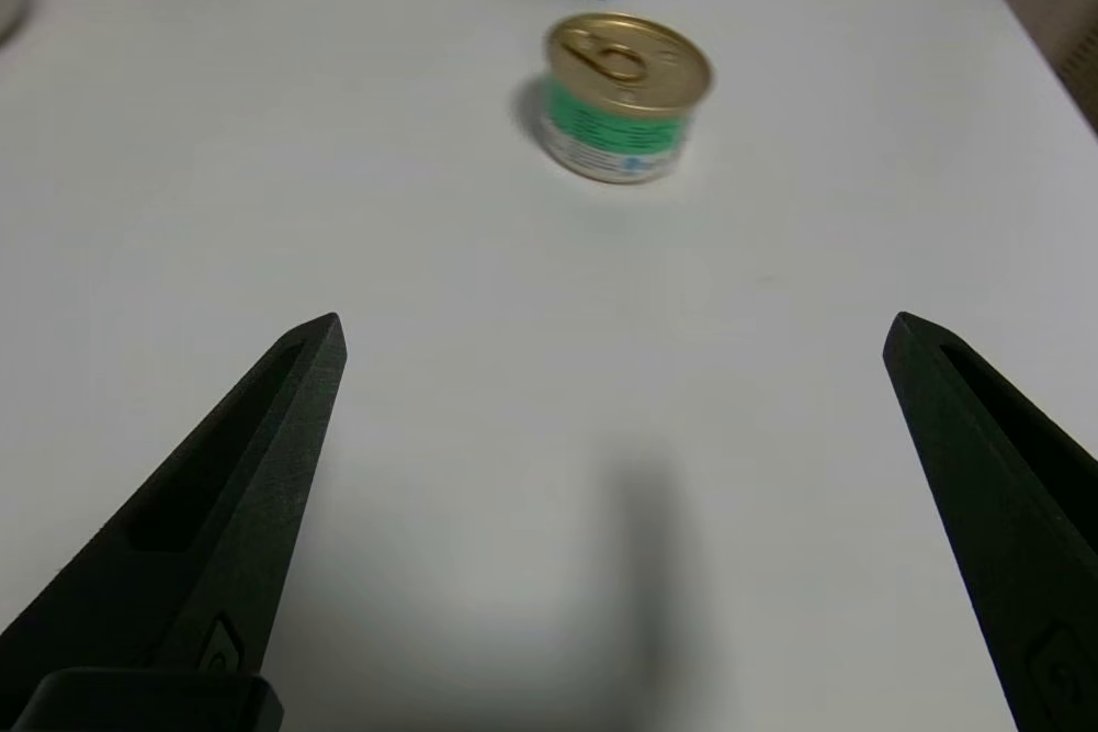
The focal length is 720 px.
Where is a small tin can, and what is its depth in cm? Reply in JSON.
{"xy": [630, 72], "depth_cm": 28.1}
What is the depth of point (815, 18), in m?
0.426
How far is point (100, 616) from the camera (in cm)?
7.0
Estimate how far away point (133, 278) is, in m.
0.224
